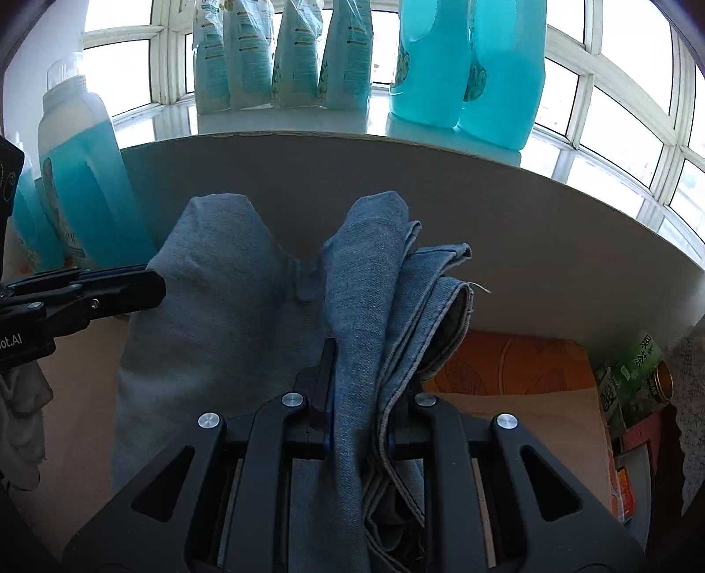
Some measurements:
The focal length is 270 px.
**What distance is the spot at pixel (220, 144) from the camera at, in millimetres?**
roughly 181 mm

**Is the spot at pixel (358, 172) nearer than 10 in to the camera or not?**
yes

